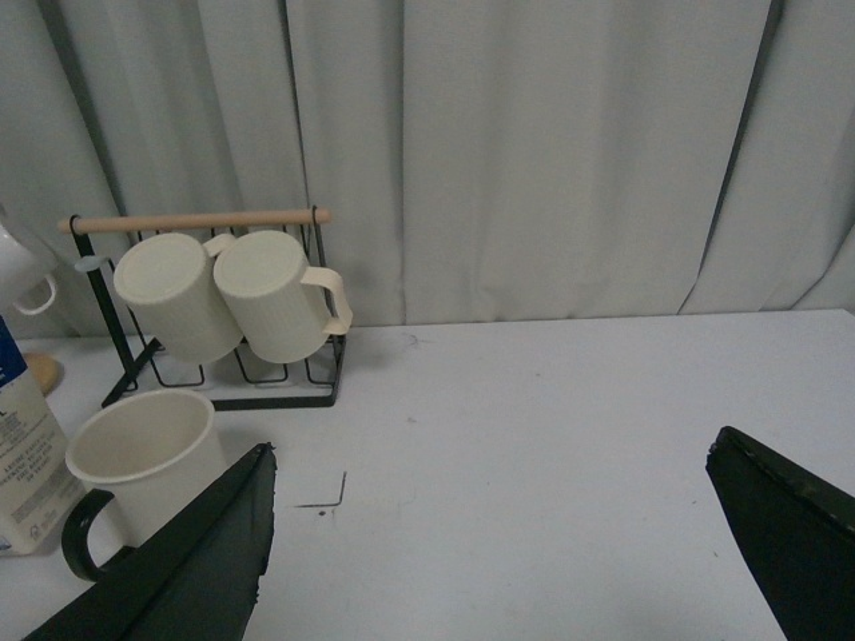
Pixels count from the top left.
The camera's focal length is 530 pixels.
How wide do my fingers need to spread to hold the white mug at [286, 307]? 8.5 cm
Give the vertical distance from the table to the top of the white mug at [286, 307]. 16.7 cm
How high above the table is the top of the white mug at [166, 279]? 16.9 cm
